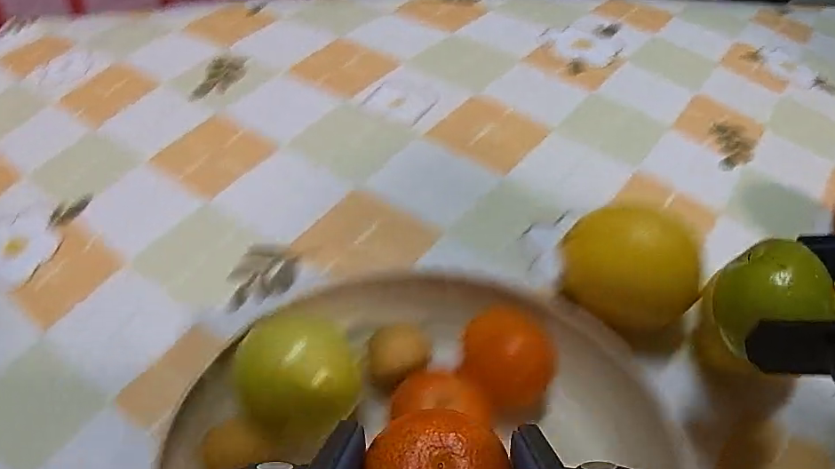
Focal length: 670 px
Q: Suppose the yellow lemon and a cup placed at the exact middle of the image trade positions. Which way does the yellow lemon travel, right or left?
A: left
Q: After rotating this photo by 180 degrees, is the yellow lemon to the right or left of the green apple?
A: left
